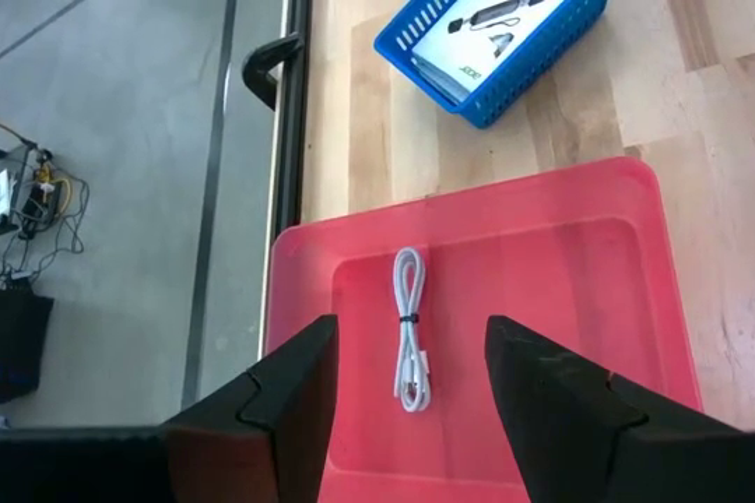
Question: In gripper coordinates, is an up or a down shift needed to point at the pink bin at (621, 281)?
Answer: down

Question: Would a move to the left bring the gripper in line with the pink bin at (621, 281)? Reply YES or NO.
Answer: NO.

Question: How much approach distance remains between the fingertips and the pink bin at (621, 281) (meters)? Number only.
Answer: 0.165

